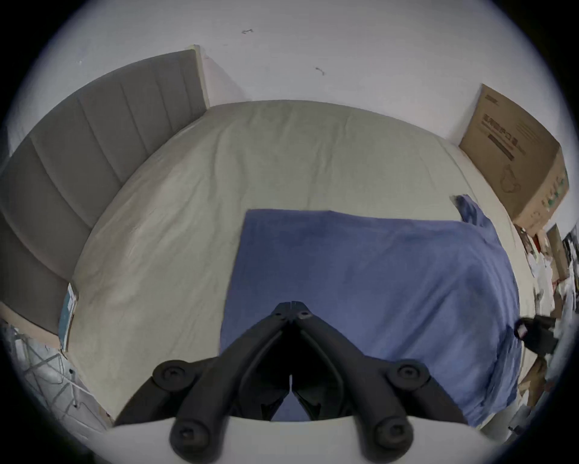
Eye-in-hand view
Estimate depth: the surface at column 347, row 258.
219 millimetres.
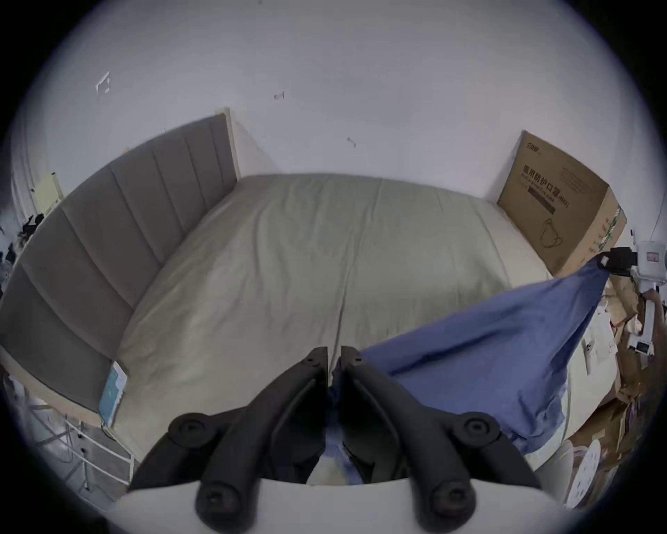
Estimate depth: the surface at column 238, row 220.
607 millimetres.
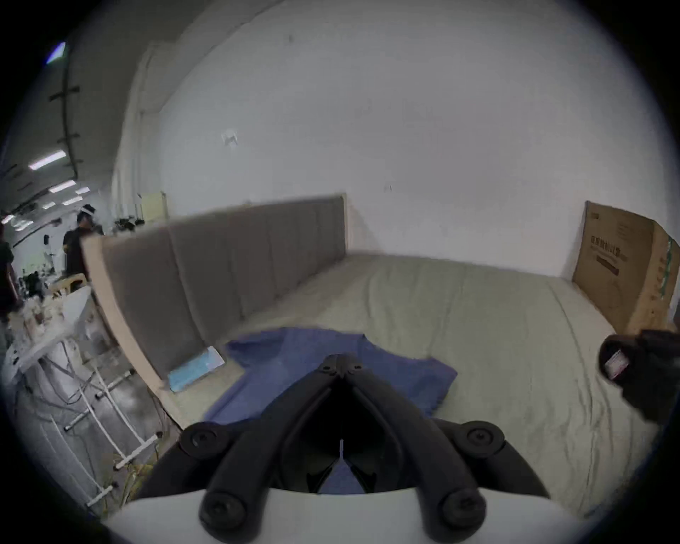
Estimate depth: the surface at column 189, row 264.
399 millimetres.
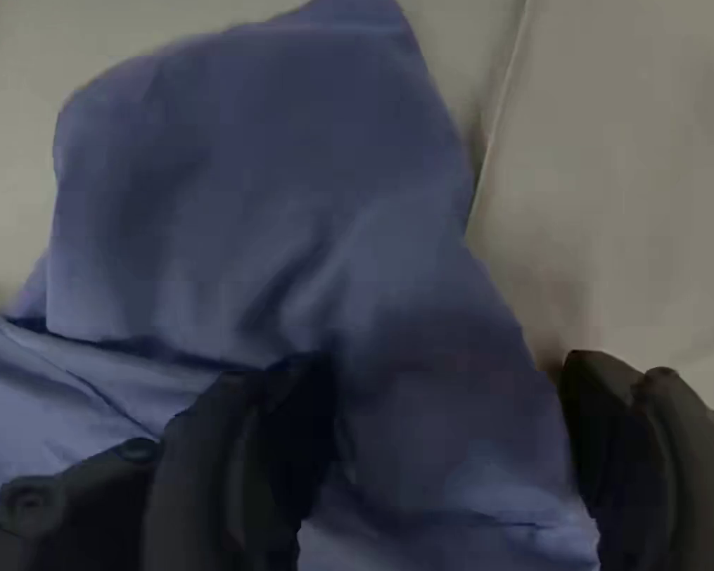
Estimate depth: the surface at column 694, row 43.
99 millimetres.
